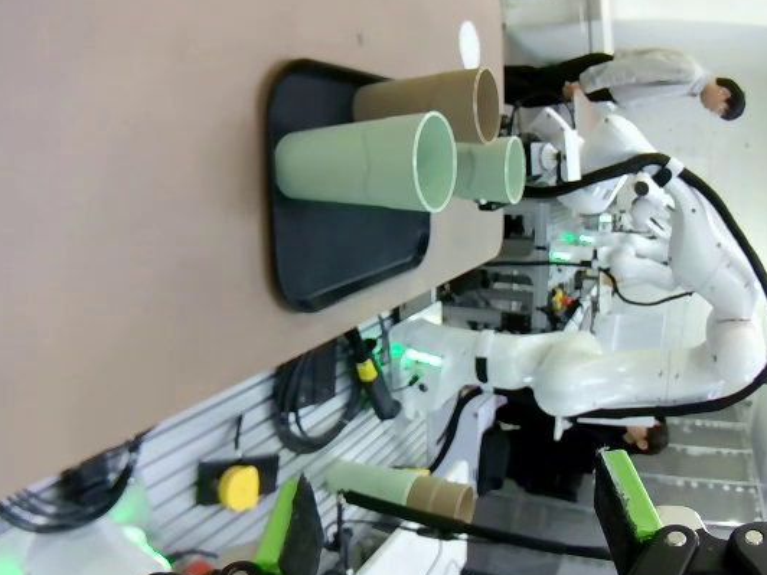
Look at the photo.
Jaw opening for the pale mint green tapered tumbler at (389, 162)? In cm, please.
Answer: Maybe 7.2 centimetres.
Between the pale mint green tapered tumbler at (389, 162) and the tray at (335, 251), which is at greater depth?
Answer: It's the tray.
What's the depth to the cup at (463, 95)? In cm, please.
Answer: Approximately 53.0 centimetres.
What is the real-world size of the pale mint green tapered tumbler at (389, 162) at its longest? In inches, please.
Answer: Maybe 6.7 inches.
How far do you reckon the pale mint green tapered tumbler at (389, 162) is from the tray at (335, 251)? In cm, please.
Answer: 20.4 centimetres
